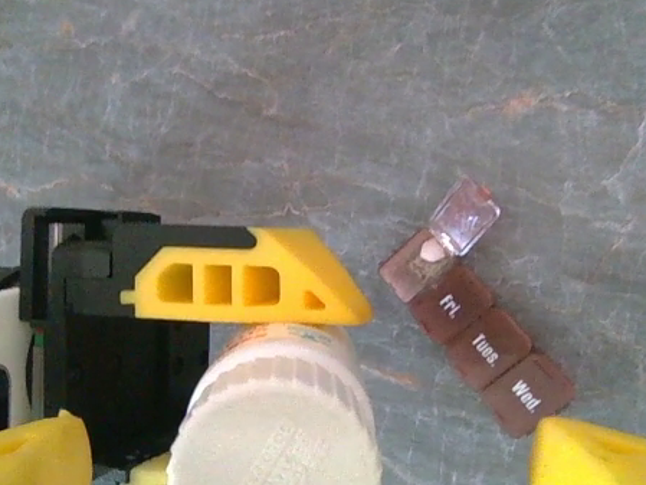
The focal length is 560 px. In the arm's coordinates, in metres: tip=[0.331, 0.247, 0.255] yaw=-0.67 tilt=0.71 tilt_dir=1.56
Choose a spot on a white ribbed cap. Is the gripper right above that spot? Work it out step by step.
White ribbed cap: pixel (275, 468)
Going straight down, the gripper lands at: (338, 429)
Error right in the image ≈ -0.012 m
Error up in the image ≈ -0.008 m
Image right, in the arm's axes = (cos(yaw), sin(yaw)) = (cos(-0.67), sin(-0.67)) = (0.784, -0.621)
Image up, in the arm's axes = (-sin(yaw), cos(yaw)) = (0.621, 0.784)
Move = error right × image right + error up × image up = -0.012 × (0.784, -0.621) + (-0.008) × (0.621, 0.784) = (-0.014, 0.001) m
New position = tip + move = (0.331, 0.247) + (-0.014, 0.001) = (0.317, 0.248) m
Length of the move = √((-0.014)² + 0.001²) = 0.014 m
Lined up (within 0.02 m)? 0.014 < 0.02, so yes
